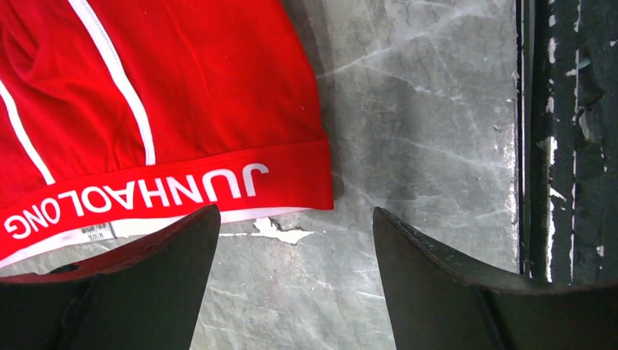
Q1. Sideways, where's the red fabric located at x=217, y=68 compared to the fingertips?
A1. Left 4.2 centimetres

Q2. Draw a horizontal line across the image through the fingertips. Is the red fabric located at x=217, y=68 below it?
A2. No

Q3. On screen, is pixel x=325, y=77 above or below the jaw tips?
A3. Above

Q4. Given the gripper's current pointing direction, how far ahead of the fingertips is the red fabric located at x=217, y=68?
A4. 6.7 centimetres

